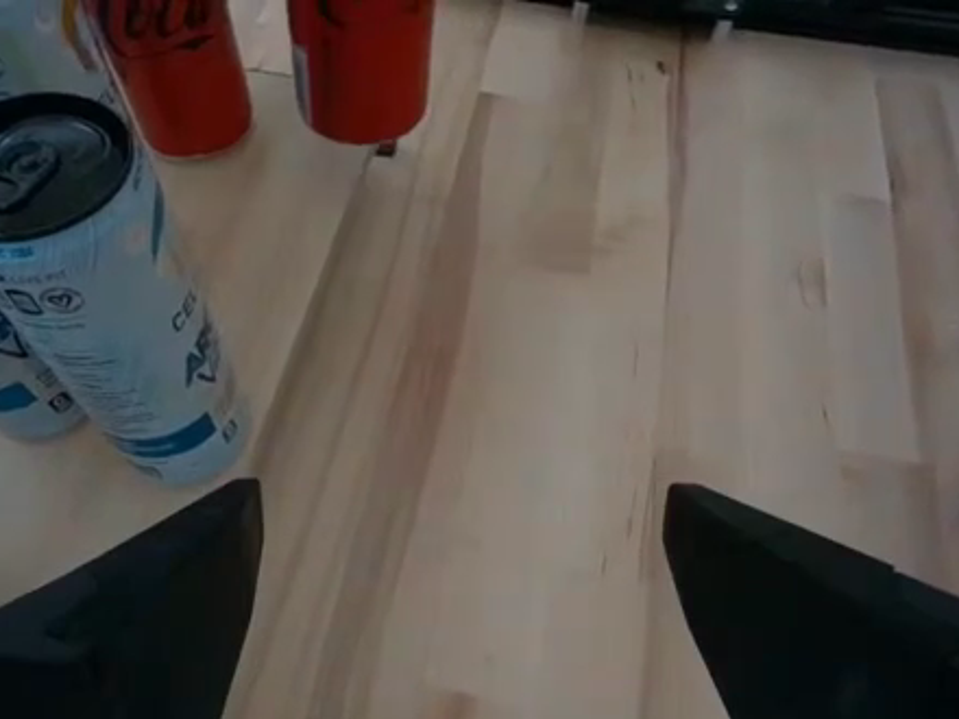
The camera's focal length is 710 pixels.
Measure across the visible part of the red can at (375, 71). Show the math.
True size ≈ 6.3 cm
Edges: (295, 71), (428, 71)
Apparent size = 428 - 295 = 133 px
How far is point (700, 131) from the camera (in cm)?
48.4
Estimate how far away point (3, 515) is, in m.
0.296
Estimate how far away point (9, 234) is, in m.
0.172
